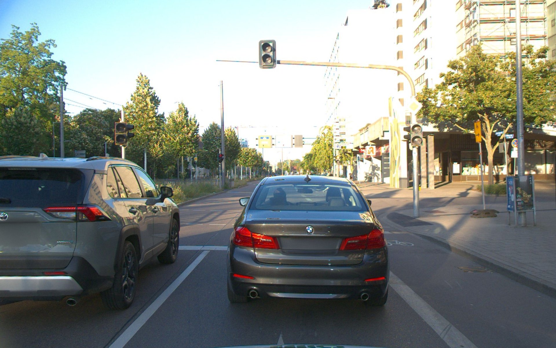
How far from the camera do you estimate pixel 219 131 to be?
51.7 metres

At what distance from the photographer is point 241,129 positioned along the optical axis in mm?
75039

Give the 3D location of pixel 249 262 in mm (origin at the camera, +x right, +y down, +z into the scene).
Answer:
(-327, 848, 4580)

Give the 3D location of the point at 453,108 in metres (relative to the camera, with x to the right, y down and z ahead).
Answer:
(11.69, -4.06, 31.99)

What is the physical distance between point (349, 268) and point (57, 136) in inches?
3133

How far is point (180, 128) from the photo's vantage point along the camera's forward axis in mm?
34247

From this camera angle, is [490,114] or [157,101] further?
[490,114]

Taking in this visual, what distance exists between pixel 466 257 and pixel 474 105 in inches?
946

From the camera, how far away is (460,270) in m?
7.57

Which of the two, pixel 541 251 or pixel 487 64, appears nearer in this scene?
pixel 541 251

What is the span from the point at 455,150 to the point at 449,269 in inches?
1694

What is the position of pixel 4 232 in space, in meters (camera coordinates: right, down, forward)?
(-2.60, 0.55, 4.37)

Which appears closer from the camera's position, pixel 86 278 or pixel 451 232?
pixel 86 278

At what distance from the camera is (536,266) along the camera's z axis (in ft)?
23.5

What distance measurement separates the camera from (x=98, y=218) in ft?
14.7

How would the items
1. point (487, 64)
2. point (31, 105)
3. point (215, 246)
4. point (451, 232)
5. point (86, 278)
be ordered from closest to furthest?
point (86, 278) → point (215, 246) → point (451, 232) → point (487, 64) → point (31, 105)

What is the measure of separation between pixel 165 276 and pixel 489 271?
16.7ft

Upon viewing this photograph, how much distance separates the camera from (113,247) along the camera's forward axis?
185 inches

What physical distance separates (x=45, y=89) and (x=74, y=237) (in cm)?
6786

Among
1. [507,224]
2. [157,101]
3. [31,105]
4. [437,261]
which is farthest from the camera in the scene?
[31,105]

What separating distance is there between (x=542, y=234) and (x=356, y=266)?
7.46 meters

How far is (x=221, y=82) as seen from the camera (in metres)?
44.8

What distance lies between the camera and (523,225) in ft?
39.6
